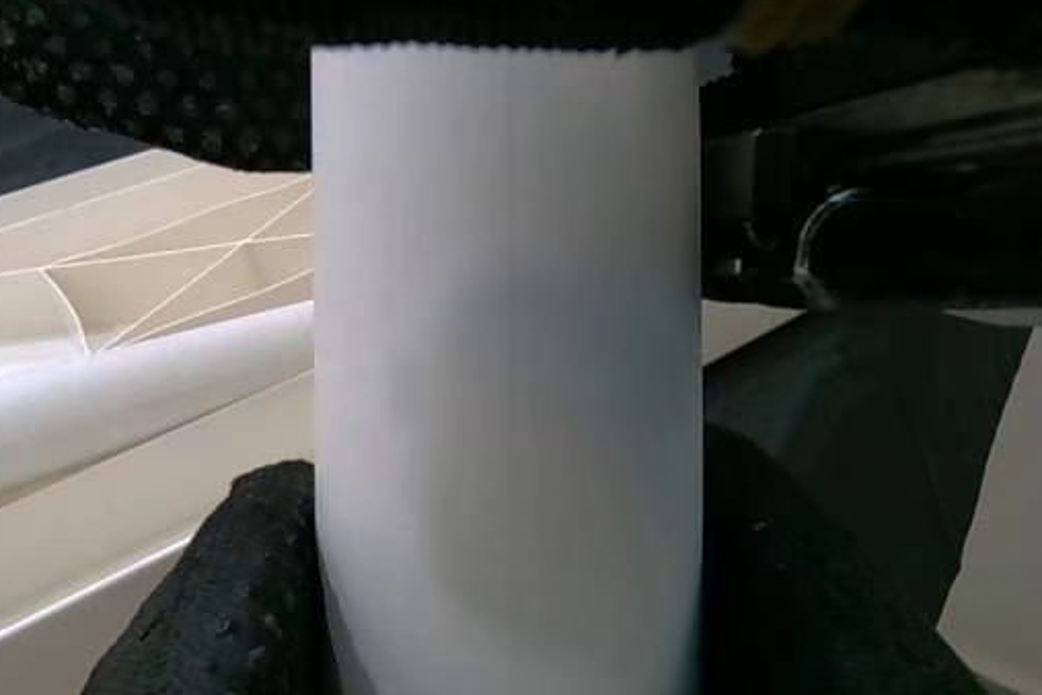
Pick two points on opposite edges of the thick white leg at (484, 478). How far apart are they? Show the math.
Actual span: about 3.3 cm
Edges: (319, 478), (699, 478)
Apparent span = 699 - 319 = 380 px
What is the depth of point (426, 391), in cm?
6.7
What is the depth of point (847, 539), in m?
0.067
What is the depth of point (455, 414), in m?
0.066
